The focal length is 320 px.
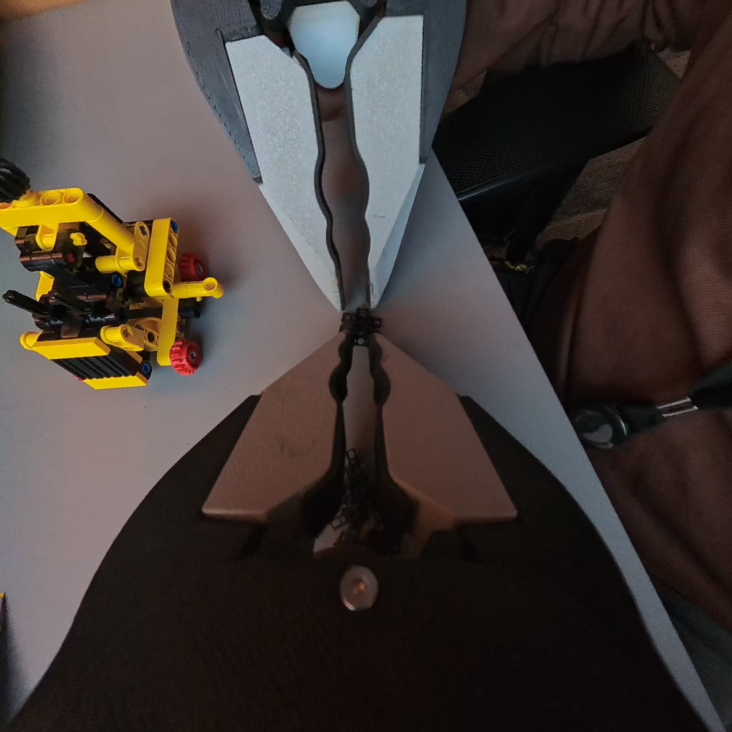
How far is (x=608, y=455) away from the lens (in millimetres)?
208

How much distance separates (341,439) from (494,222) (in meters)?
0.655

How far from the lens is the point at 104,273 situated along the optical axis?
0.433 ft

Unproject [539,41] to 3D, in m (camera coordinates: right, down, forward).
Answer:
(0.127, -0.239, 0.235)

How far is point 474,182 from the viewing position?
24.3 centimetres

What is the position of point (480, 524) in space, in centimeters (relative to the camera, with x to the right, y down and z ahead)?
(2.3, 3.1, 6.3)

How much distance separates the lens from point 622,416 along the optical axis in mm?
185

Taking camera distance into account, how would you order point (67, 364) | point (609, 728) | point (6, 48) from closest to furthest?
point (609, 728) < point (67, 364) < point (6, 48)

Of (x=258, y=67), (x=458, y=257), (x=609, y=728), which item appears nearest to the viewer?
(x=609, y=728)

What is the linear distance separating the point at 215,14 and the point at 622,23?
294 millimetres

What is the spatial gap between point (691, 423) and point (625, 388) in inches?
1.36

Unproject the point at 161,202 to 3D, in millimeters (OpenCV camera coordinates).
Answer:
(-125, -100, 193)

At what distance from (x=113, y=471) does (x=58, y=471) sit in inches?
1.09

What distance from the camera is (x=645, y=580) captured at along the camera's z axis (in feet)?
0.434

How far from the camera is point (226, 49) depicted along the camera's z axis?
0.104 m

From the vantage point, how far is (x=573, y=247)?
12.37 inches

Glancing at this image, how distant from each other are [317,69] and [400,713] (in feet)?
0.615

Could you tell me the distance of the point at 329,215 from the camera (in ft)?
0.434

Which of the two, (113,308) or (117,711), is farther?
(113,308)

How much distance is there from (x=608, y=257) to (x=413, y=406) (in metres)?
0.205

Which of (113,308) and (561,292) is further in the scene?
(561,292)

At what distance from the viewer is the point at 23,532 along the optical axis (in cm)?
14.5

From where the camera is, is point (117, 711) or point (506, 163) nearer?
point (117, 711)
